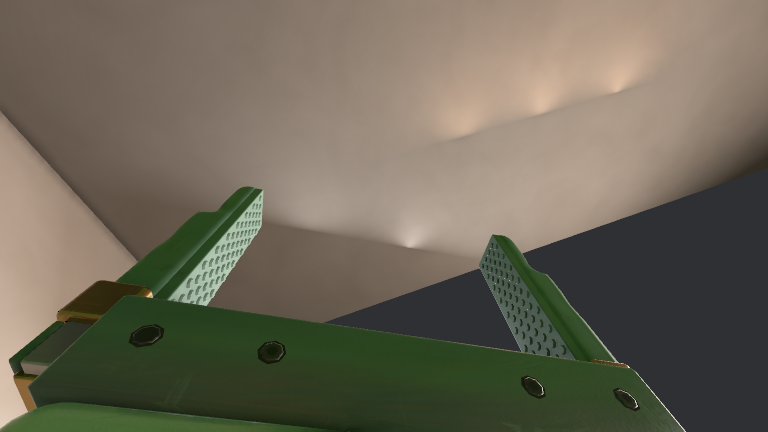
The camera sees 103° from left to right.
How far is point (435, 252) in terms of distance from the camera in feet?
5.861

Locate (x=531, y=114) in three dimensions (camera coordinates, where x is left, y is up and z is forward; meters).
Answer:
(-0.700, 0.482, 1.475)

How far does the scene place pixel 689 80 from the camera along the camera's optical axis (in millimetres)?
1580

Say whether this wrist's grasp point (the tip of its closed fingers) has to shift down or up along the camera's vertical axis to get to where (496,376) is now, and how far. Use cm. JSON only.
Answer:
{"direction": "down", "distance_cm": 2.5}

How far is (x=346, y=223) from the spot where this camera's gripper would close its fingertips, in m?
1.411

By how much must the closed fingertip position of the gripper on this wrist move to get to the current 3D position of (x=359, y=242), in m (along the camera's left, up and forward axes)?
(0.126, -0.132, 1.476)

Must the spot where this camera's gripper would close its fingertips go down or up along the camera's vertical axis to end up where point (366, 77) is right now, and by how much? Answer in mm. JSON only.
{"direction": "up", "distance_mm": 554}

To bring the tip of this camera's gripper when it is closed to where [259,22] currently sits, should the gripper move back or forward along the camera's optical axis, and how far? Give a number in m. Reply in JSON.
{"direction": "forward", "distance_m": 0.909}

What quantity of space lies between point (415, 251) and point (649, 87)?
1.434 meters

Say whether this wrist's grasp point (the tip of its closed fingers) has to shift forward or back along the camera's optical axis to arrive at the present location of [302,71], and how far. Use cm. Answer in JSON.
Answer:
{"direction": "forward", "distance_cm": 101.4}

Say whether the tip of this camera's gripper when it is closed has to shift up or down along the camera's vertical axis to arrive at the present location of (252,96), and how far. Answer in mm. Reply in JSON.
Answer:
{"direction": "up", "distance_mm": 457}

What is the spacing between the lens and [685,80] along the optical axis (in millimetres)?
1575

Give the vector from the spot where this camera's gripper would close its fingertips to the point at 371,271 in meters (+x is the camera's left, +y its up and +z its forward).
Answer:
(0.068, -0.306, 1.597)

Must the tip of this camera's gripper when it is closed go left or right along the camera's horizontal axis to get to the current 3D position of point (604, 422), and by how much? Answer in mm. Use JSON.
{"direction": "right", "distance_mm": 43}

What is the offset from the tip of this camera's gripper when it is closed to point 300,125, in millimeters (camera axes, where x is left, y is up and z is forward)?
(337, 375, 1111)

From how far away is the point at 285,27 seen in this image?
1085 mm

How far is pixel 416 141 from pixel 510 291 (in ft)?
4.394

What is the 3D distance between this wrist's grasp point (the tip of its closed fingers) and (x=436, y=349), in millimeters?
92

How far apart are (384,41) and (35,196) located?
1.327 metres

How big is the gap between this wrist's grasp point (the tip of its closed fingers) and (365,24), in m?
1.212
